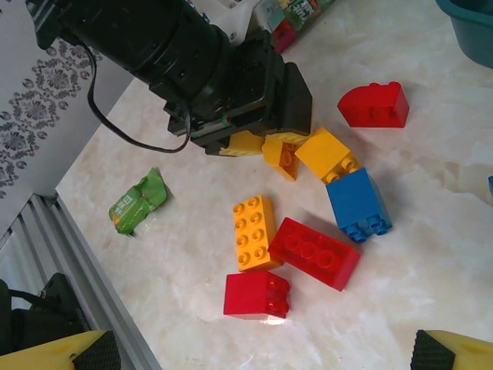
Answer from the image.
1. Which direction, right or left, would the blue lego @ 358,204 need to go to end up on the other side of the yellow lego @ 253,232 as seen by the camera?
left
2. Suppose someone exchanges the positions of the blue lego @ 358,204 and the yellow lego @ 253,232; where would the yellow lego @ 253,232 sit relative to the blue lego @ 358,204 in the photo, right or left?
right
